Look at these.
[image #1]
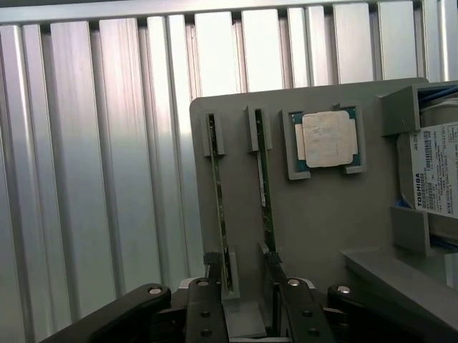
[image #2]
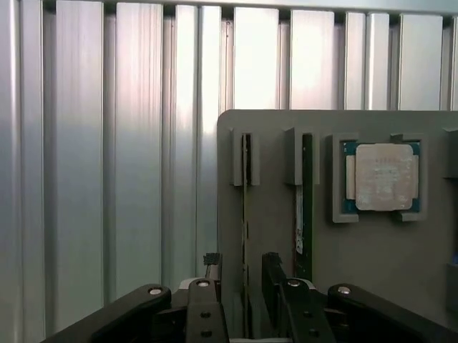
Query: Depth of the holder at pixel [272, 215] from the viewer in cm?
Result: 18.9
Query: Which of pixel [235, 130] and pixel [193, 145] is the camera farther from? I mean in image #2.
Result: pixel [193, 145]
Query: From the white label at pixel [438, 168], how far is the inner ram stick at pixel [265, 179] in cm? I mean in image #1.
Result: 11.7
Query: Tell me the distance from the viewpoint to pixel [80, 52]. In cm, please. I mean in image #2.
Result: 19.0
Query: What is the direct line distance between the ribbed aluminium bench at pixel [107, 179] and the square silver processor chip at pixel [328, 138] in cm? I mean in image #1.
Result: 18.4
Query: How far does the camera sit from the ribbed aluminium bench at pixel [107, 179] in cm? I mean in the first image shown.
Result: 23.8
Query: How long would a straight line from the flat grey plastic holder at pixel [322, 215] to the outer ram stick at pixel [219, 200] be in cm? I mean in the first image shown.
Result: 8.8
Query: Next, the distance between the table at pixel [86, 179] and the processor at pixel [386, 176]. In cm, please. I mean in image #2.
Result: 19.8
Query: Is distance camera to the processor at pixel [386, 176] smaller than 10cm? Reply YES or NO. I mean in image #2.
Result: NO
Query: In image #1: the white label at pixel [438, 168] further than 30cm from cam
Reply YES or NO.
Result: NO
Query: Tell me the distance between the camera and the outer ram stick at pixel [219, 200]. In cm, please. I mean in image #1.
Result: 22.3
